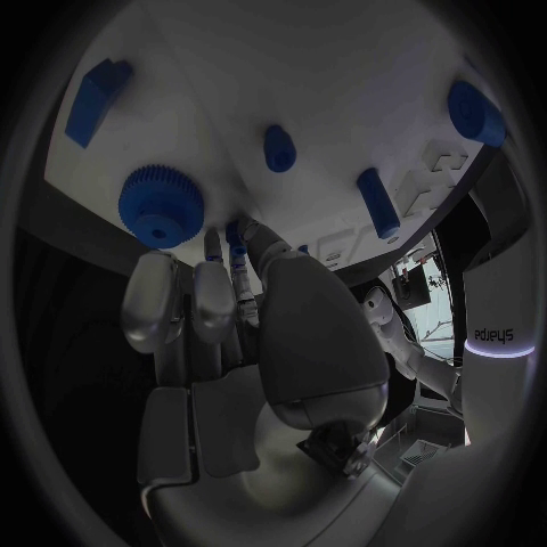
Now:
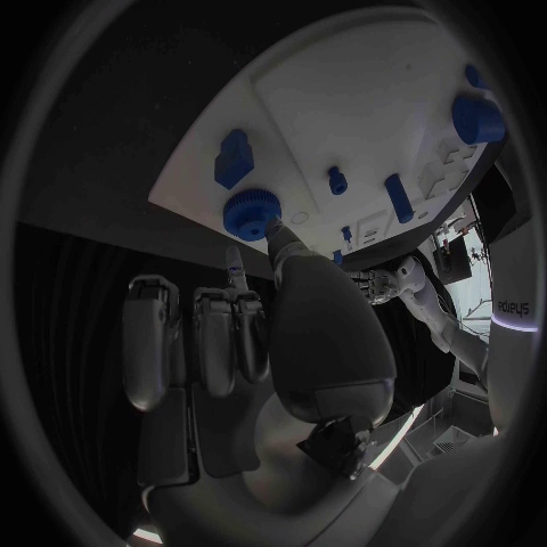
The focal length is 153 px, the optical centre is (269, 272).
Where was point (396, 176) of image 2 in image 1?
[373, 170]
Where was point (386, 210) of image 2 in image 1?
[354, 228]
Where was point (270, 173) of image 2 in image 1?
[177, 140]
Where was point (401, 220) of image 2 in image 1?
[381, 232]
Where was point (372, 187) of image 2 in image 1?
[338, 181]
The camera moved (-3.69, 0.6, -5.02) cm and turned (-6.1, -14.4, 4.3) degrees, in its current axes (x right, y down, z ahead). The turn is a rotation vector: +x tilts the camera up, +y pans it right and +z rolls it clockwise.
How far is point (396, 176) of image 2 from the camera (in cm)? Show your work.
In image 1: (373, 170)
Lens distortion: too large to triangulate
Depth by eye ≈ 10.4 cm
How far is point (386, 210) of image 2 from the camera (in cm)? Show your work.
In image 1: (354, 228)
Lens distortion: too large to triangulate
Depth by eye ≈ 19.0 cm
